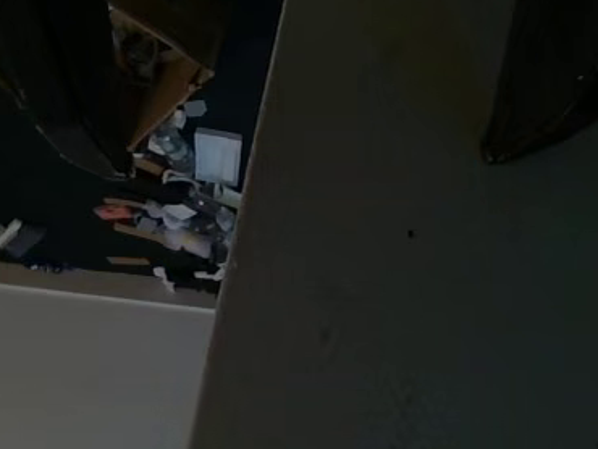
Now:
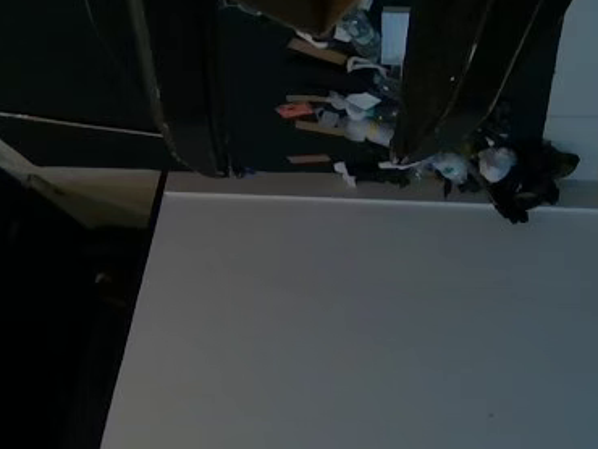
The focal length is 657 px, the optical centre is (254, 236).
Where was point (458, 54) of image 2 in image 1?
on the gripper
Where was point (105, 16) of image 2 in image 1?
on the gripper
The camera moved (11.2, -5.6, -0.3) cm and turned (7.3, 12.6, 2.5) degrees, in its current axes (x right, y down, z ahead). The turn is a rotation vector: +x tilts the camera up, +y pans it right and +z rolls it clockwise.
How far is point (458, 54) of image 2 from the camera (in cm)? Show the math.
Match in image 1: it moves with the camera, so can't triangulate
Depth ≈ 7.6 cm
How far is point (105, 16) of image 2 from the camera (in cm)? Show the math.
Match in image 1: it moves with the camera, so can't triangulate
Depth ≈ 7.0 cm
